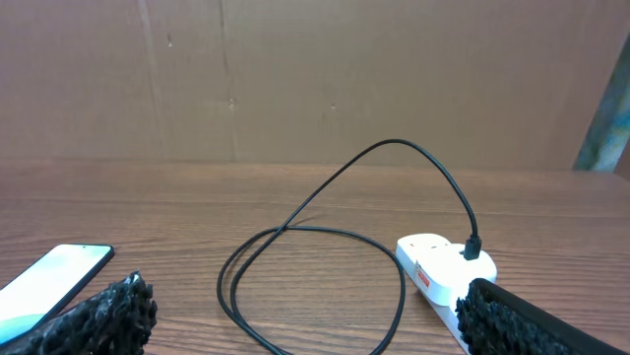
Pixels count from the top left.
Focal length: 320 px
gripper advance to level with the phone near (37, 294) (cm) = 16.7
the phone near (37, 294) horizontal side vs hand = left
